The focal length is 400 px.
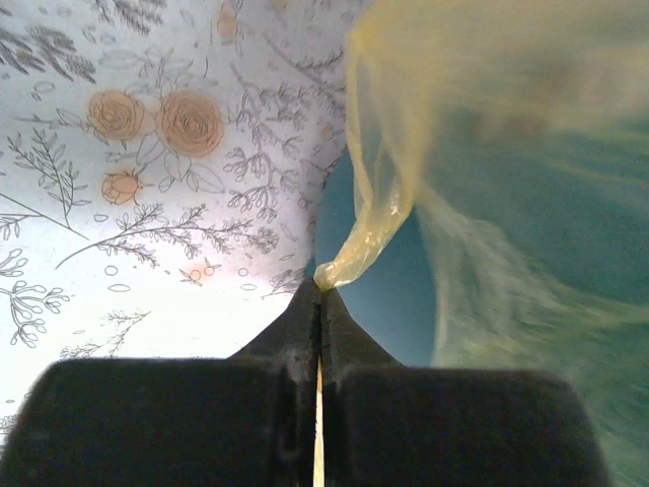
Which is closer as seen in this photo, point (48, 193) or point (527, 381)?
point (527, 381)

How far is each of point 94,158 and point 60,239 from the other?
4.7 centimetres

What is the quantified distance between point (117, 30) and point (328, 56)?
13.2 cm

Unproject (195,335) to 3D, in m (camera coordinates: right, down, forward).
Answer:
(-0.081, 0.054, 0.248)

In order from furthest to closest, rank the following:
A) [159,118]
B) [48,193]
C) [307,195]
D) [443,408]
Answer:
[307,195] → [159,118] → [48,193] → [443,408]

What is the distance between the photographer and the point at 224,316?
10.10 inches

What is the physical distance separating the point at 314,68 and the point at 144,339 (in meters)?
0.207

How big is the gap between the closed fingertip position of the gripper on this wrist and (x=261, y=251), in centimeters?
12.2

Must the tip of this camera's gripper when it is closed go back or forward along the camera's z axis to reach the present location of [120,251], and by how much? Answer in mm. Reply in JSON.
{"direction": "forward", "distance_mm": 71}

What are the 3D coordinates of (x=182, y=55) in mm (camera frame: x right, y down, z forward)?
(-82, -113, 226)

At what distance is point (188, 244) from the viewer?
0.787ft

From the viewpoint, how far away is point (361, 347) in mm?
88

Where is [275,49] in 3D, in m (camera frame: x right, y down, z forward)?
(-0.031, -0.130, 0.254)

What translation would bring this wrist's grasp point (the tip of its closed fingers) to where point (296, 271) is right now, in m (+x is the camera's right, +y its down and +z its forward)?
(-0.017, -0.001, 0.129)

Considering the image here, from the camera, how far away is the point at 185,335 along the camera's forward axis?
24.5cm

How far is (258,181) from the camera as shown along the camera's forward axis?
258 millimetres

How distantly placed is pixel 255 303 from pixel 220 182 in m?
0.083

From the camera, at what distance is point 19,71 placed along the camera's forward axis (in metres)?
0.189

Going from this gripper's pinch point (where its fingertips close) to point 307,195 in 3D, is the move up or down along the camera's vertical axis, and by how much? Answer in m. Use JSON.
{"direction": "up", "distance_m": 0.054}

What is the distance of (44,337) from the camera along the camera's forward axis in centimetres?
20.7

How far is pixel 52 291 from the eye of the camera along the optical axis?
20.6cm

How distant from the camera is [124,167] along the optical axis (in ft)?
0.712

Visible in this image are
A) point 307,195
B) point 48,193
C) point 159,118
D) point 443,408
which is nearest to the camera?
point 443,408

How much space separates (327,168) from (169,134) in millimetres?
107

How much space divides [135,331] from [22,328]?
0.054 m

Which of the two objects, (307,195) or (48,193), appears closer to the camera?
(48,193)

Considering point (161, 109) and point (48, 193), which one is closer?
point (48, 193)
